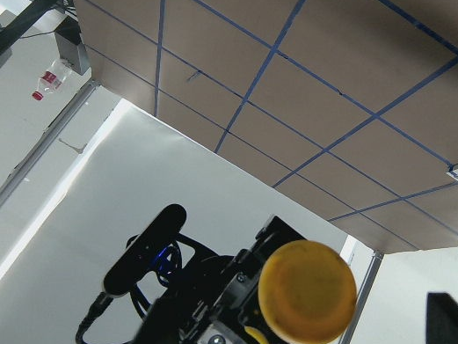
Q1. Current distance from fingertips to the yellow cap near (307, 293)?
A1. Close to 0.005 m.

